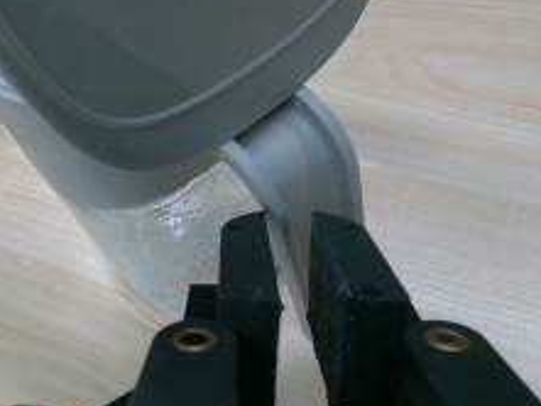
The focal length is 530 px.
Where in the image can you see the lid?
(140, 28)

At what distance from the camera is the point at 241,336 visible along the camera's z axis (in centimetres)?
7.6

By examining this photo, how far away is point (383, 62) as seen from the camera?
25.1cm

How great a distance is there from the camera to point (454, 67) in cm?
24.3

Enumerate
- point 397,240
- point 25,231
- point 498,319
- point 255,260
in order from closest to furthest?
point 255,260 < point 498,319 < point 397,240 < point 25,231

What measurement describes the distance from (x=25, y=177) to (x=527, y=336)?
0.21m

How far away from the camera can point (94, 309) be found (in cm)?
19.2

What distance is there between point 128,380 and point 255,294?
115 mm

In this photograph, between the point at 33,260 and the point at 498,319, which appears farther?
the point at 33,260

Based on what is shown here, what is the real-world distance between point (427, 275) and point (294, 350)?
0.05 m

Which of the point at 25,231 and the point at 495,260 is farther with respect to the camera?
the point at 25,231

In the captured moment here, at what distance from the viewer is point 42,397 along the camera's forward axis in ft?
0.57

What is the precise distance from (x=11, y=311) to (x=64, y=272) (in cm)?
2.4

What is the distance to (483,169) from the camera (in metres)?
0.21

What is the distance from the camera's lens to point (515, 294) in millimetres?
175

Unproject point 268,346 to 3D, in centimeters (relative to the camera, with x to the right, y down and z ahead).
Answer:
(0.0, 2.1, 7.6)

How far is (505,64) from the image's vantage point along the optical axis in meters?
0.24

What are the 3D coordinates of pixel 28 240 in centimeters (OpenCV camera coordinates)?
(-10.1, 1.6, 21.4)
